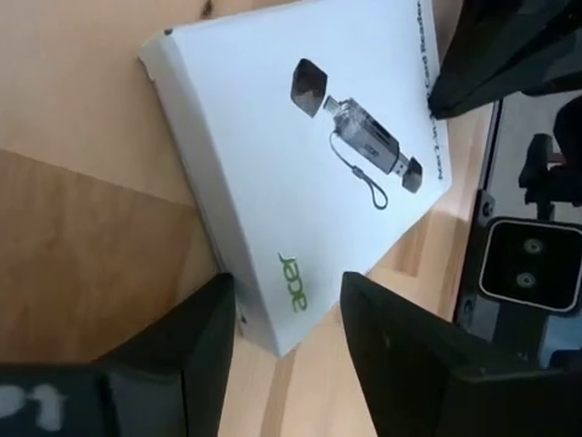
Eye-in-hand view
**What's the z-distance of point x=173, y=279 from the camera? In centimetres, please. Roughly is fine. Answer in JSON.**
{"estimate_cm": 10}

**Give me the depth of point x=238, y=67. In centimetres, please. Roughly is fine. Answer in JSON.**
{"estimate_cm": 9}

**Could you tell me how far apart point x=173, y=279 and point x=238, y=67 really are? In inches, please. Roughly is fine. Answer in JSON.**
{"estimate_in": 2}

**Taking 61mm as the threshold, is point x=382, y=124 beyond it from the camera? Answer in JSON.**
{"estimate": true}

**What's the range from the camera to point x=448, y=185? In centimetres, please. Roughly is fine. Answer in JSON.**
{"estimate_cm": 19}

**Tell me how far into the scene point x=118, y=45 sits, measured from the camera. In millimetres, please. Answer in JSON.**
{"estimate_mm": 83}

